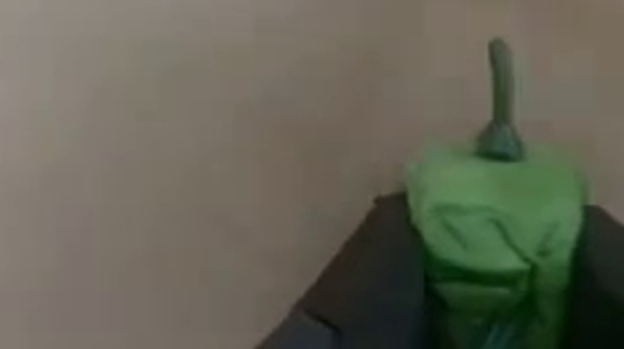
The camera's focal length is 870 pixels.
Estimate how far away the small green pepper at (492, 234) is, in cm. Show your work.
True size ≈ 1.8 cm
Endpoints: (423, 240), (582, 227)
Apparent size = √((582 − 423)² + (240 − 227)²) = 160 px
Depth = focal length × true size / apparent size = 870 × 1.8 / 160 = 9.8 cm
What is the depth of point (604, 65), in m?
0.108
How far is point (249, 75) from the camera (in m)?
0.108
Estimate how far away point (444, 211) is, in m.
0.095
